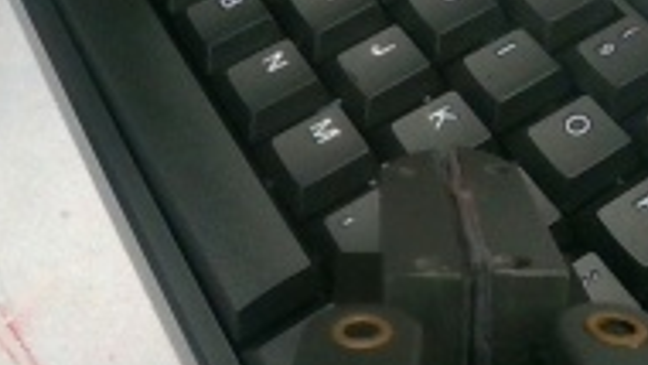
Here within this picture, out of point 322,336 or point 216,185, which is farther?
point 216,185

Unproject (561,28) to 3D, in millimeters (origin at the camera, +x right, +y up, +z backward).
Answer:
(45, 29, -138)

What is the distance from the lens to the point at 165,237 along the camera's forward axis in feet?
0.433

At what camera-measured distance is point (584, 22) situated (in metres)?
0.139

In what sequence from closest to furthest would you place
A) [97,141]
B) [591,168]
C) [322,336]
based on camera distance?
[322,336] < [591,168] < [97,141]

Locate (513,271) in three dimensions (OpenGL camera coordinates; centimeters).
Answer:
(1.9, -0.9, -7.3)

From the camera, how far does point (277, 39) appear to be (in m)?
0.149

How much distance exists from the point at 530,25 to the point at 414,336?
0.092 metres

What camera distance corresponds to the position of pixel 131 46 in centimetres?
15.1

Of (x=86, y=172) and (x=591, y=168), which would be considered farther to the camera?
(x=86, y=172)

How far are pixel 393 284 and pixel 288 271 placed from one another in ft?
0.160

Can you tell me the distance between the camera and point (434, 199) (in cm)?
8.8

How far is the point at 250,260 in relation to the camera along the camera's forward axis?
0.124m

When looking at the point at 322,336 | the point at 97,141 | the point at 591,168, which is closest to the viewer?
the point at 322,336

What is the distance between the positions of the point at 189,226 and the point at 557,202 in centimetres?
6.3

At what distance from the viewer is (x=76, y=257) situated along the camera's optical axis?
0.487 ft

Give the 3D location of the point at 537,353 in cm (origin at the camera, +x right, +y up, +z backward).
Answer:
(2.2, -1.7, -7.3)

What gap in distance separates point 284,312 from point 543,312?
5.6 cm

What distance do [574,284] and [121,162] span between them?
0.093 m

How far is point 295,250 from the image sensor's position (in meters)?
0.123

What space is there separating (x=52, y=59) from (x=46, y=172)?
0.024 m

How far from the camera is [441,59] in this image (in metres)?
0.140

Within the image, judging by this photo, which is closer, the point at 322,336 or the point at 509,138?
the point at 322,336
